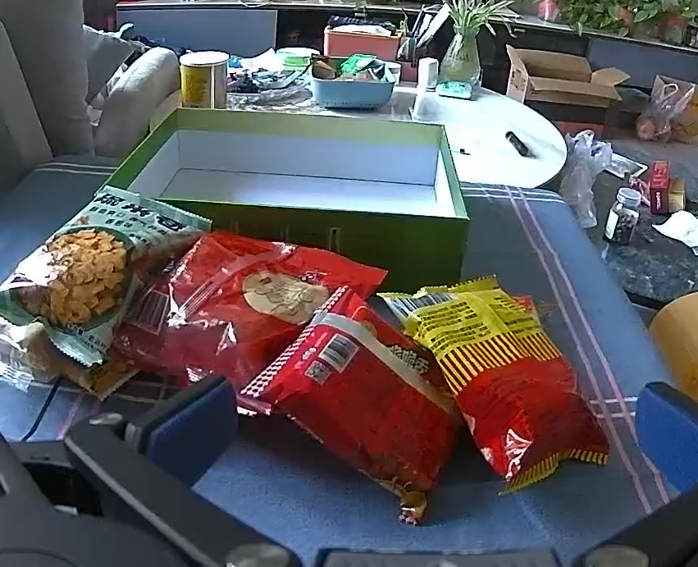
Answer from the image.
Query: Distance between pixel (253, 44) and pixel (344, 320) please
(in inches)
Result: Somewhere around 83.0 inches.
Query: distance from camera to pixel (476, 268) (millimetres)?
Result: Somewhere near 458 millimetres.
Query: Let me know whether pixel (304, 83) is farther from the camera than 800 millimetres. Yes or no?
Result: yes
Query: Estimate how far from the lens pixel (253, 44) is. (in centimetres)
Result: Depth: 216.7 centimetres.
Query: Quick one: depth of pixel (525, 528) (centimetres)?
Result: Depth: 26.4 centimetres.
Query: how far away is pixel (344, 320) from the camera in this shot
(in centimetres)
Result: About 30.4 centimetres from the camera.
